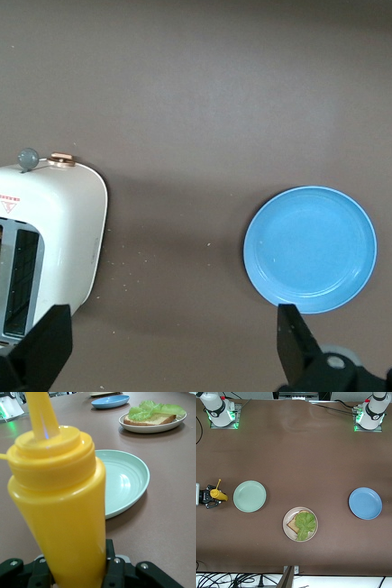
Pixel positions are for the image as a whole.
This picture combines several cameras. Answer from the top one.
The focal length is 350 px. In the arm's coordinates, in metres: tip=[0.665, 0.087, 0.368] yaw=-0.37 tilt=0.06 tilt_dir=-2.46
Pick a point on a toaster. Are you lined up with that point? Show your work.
Toaster: at (33, 240)
Where the gripper would land: (198, 185)
Offset right in the image: about -0.187 m
Offset up in the image: about -0.037 m
Image right, in the arm's axes = (cos(yaw), sin(yaw)) = (cos(-0.37), sin(-0.37)) = (0.932, -0.362)
Image up, in the arm's axes = (-sin(yaw), cos(yaw)) = (0.362, 0.932)
Move = offset right * image right + offset up * image up = -0.187 * (0.932, -0.362) + (-0.037) * (0.362, 0.932) = (-0.188, 0.033) m
Target = tip + move = (0.665, 0.087) + (-0.188, 0.033) = (0.477, 0.120) m
Distance to move = sqrt((-0.188)^2 + 0.033^2) = 0.191 m
Lined up (within 0.02 m)? 0.191 >= 0.02, so no
